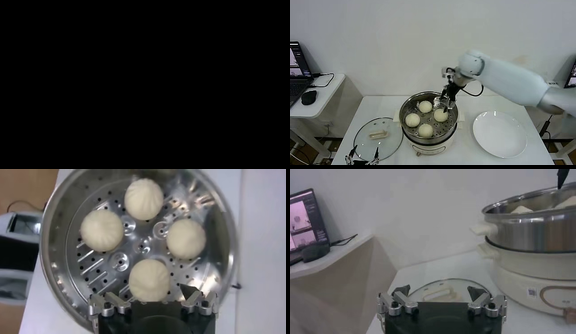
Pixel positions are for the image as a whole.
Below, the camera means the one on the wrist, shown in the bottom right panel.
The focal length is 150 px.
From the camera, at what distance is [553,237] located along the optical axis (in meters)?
0.23

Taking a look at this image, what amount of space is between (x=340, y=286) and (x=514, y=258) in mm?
872

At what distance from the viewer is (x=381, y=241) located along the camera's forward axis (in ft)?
2.33

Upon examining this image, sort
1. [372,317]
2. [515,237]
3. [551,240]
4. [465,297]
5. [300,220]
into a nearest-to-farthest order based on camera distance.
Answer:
[551,240], [515,237], [465,297], [300,220], [372,317]

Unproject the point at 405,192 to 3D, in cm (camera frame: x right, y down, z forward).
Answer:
(-12.2, -25.5, 62.5)

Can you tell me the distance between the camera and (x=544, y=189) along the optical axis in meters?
0.41

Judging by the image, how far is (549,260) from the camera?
0.25 m

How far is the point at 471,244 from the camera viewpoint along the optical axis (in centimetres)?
69.0

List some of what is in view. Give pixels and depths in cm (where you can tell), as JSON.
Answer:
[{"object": "steamer", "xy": [527, 227], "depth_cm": 25.2}, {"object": "cover", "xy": [444, 284]}]

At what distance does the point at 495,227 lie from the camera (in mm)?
311

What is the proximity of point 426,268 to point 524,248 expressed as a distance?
0.45m

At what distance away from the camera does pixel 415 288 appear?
53.8 cm

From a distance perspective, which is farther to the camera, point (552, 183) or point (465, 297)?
point (552, 183)

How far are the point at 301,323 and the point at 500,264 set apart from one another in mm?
1225

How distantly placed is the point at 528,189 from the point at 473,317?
637 mm

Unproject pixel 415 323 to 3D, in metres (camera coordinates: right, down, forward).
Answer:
(-0.017, 0.063, 0.130)

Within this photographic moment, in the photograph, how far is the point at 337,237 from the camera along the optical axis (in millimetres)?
713

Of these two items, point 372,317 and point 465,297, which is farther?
point 372,317
